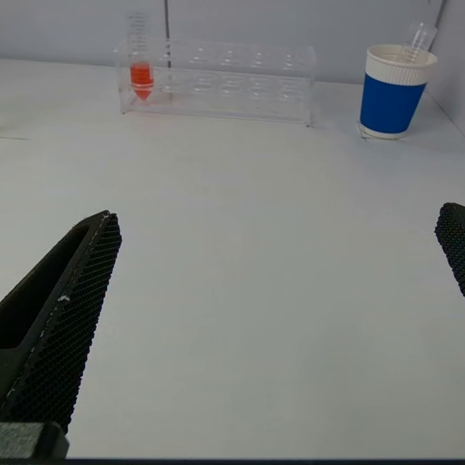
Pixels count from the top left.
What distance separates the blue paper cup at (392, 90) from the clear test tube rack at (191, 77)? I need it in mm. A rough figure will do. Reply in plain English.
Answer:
The blue paper cup at (392, 90) and the clear test tube rack at (191, 77) are 246 millimeters apart.
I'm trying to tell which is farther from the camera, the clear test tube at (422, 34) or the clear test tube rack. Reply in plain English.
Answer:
Comparing the clear test tube rack and the clear test tube at (422, 34), the more distant object is the clear test tube.
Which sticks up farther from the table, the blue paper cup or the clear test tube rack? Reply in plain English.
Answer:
The one that's taller is the blue paper cup.
